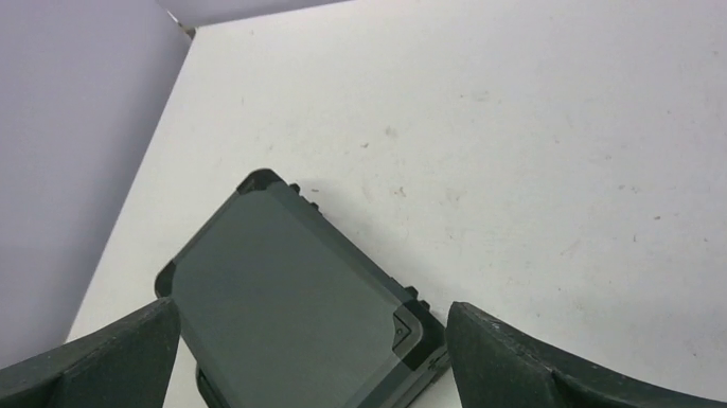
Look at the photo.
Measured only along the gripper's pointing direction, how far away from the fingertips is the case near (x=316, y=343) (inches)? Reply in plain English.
Depth-wise, along the approach, the case near (x=316, y=343) lies in front of the fingers by 5.4 in.

